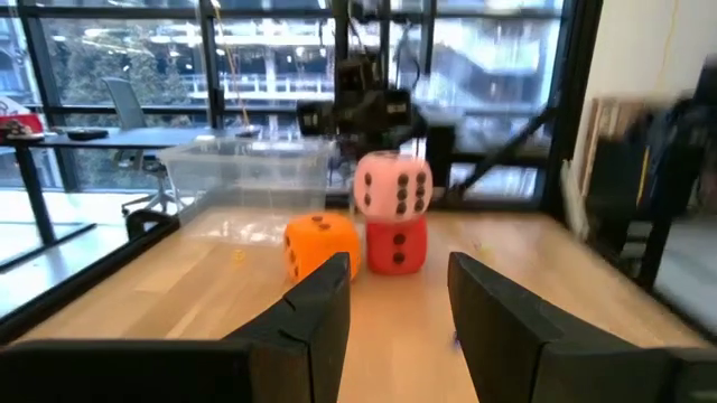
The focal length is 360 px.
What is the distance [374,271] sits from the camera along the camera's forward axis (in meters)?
0.55

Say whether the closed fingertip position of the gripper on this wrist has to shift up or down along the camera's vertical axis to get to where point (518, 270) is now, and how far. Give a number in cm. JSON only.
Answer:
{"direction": "down", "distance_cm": 8.2}

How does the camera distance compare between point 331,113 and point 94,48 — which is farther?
point 94,48

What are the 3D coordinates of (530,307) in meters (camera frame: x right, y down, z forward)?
(0.033, 0.020, 0.072)

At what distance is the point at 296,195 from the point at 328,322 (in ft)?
1.86

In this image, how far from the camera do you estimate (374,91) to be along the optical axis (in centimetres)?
56.8

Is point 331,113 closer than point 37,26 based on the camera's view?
Yes

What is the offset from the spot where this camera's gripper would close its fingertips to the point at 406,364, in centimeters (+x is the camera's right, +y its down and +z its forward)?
(3.6, 14.7, 26.8)

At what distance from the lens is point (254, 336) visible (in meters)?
0.06

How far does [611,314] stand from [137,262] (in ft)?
2.27

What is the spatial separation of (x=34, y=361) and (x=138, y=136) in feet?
9.56

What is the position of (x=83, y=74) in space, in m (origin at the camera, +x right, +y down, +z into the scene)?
(-2.291, -1.082, 2.955)

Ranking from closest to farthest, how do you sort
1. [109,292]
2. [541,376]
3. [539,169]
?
[541,376] → [109,292] → [539,169]

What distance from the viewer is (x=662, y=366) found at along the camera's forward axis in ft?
0.12

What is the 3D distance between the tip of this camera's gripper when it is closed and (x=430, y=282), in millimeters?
436

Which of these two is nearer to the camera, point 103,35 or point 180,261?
point 180,261

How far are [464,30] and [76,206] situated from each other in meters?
3.32

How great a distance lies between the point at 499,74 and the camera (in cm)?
264.6

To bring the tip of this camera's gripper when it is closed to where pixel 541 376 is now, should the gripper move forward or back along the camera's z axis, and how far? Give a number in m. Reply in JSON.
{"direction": "back", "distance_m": 0.050}

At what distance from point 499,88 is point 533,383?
2934mm

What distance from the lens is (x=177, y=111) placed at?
3.06 m

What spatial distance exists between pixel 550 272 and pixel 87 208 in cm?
339.2

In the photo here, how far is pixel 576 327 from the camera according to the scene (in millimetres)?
64

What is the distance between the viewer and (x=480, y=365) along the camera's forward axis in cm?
8.4

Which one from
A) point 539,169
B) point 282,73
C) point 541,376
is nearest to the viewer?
point 541,376

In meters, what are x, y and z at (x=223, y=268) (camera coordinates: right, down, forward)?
(-0.213, 0.096, 0.558)

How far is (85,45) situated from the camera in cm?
289.8
